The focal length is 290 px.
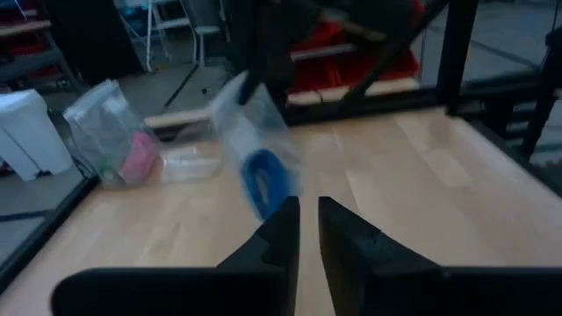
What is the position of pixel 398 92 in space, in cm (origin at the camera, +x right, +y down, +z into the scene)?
(26.1, -15.4, 64.1)

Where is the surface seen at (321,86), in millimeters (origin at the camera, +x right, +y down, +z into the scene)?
(270, -514, 1969)

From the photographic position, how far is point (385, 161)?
1.537 feet

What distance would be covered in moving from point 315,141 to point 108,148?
373 millimetres

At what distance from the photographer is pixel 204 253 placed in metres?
0.368

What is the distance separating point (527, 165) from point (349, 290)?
48.2cm

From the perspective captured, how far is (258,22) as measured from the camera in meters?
0.192

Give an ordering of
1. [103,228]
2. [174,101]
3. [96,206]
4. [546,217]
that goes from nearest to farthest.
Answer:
[546,217] < [103,228] < [96,206] < [174,101]

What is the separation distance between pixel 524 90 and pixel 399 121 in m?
0.267

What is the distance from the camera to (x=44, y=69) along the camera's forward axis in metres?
3.419

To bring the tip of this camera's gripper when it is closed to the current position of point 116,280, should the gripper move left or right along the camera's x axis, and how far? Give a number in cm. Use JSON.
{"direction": "left", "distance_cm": 3.1}

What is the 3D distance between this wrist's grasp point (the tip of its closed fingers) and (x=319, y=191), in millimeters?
328

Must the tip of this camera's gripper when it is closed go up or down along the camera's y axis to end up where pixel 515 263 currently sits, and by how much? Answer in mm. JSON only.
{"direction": "down", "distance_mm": 89}

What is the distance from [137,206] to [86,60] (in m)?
4.126

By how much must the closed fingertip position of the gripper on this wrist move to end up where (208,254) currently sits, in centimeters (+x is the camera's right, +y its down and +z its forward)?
(-10.6, 10.3, 25.6)

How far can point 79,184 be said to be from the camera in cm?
52.5

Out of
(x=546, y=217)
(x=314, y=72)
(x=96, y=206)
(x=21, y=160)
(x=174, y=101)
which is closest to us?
(x=546, y=217)

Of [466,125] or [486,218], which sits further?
[466,125]

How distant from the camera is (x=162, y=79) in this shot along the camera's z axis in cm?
383.8

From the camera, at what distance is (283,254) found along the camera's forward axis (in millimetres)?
63

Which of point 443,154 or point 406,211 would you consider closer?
point 406,211

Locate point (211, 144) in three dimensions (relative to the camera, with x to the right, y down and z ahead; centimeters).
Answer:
(-15.1, -3.4, 60.2)

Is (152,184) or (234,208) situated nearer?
(234,208)

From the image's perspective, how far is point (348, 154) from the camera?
502mm

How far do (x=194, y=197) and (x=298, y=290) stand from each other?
0.791 ft

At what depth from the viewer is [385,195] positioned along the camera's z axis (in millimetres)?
405

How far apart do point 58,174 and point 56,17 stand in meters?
2.240
